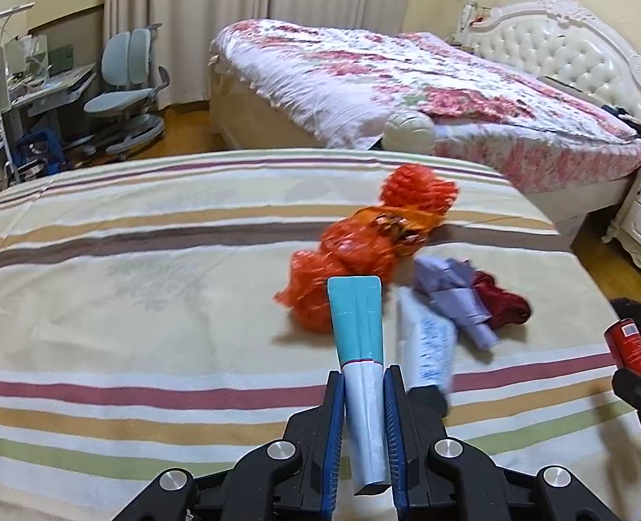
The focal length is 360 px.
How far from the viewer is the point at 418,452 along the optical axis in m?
0.070

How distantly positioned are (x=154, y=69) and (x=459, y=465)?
255.8 centimetres

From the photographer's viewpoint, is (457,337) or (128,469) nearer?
(128,469)

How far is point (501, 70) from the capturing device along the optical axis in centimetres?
157.7

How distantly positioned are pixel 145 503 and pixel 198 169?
1.201ft

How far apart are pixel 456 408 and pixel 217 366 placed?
13.3 centimetres

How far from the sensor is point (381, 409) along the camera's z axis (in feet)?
0.328

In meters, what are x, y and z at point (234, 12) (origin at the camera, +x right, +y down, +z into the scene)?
(-0.696, -1.853, 2.108)

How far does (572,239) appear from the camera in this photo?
137.1cm

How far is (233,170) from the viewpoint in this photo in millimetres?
368

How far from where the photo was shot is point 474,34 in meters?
2.248

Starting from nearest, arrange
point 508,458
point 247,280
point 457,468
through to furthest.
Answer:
1. point 457,468
2. point 508,458
3. point 247,280

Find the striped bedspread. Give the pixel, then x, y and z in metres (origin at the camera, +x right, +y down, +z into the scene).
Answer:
(128, 311), at (-0.130, 0.031, 0.211)

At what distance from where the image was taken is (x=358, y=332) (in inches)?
4.90

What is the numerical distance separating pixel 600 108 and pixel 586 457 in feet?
6.302

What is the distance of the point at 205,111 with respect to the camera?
97.35 inches

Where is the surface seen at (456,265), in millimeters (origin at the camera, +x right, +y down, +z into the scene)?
(85, 2, 210)
